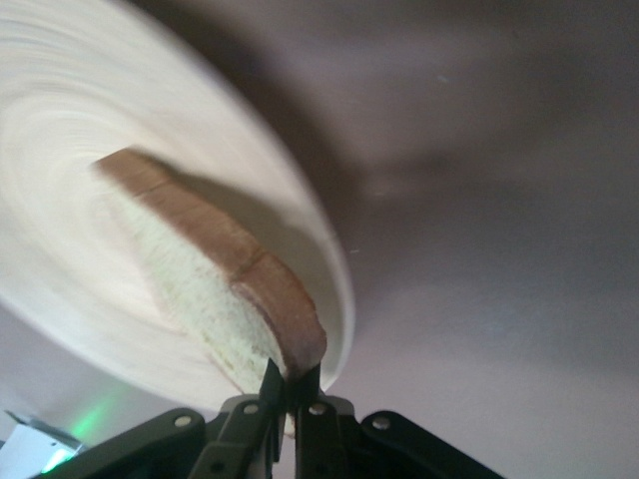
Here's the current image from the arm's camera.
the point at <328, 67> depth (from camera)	15.3 cm
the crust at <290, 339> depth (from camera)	13.8 cm
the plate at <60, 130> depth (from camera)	20.6 cm
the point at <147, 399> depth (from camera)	45.6 cm
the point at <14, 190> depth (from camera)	25.2 cm
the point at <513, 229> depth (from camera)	17.0 cm
